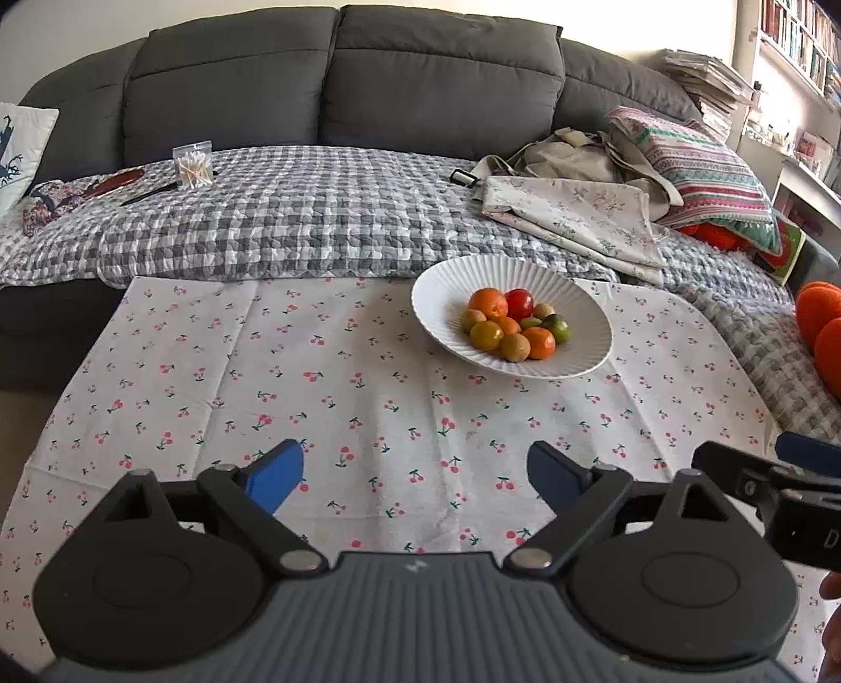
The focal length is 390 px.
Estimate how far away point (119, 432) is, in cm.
26.7
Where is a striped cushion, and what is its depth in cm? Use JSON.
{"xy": [705, 174], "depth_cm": 56.6}
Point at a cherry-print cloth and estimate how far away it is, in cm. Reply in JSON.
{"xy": [316, 400], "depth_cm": 33.1}
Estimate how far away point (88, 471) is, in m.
0.233
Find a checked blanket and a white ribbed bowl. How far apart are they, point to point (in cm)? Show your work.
Checked blanket: pixel (316, 221), depth: about 47.2 cm
White ribbed bowl: pixel (447, 287), depth: about 43.7 cm
Offset in the image plane: about 18.9 cm
Depth offset = 47.2 - 43.7 = 3.5 cm
Distance = sqrt(offset in the image plane^2 + depth offset^2) = sqrt(18.9^2 + 3.5^2) = 19.2 cm
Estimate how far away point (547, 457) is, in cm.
12.2
